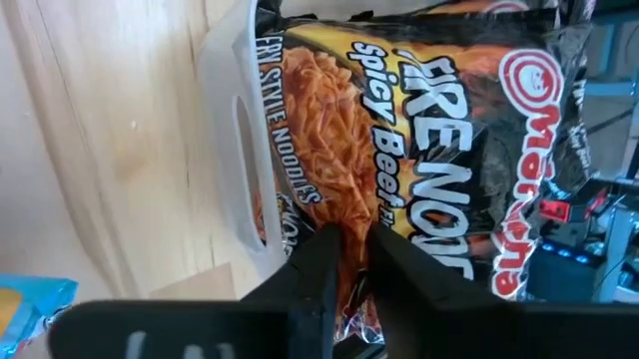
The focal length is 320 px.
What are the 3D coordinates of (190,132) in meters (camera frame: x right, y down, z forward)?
(-0.066, -0.024, 0.158)

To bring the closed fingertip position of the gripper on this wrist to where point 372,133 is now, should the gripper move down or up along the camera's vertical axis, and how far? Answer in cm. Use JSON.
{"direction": "up", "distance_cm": 3.3}

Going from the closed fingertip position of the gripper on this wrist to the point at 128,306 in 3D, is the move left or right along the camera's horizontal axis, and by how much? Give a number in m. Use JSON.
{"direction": "left", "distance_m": 0.032}

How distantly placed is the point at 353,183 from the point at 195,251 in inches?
4.49

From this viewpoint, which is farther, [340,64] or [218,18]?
[218,18]

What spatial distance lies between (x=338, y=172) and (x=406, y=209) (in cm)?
2.5

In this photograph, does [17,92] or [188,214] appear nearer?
[17,92]

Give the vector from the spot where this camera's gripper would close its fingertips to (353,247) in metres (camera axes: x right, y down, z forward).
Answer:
(-0.002, 0.001, -0.013)

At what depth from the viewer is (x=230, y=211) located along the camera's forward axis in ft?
0.59

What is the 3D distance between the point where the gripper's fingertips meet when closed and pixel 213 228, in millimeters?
97

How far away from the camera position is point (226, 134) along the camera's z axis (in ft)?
0.54

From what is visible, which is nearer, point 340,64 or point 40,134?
point 340,64

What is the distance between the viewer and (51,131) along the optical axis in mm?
126

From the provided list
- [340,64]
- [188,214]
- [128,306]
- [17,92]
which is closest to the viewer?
[128,306]

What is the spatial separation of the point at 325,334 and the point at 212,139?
0.13 meters

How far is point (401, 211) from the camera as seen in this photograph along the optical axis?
0.10 metres

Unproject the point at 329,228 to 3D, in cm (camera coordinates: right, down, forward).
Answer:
(0.2, 1.4, 9.8)

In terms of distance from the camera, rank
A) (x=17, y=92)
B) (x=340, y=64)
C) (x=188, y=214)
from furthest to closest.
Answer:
1. (x=188, y=214)
2. (x=17, y=92)
3. (x=340, y=64)

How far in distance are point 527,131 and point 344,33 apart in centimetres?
6.6

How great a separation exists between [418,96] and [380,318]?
2.56 inches

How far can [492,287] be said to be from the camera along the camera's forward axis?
0.364 feet

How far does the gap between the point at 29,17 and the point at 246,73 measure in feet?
0.30

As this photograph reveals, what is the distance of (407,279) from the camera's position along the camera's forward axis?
67 mm

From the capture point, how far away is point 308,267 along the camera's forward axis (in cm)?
7.2

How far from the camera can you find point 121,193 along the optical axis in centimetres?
14.5

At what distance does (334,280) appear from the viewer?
7.9 cm

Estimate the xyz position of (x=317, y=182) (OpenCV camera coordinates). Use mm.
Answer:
(-2, 0, 98)
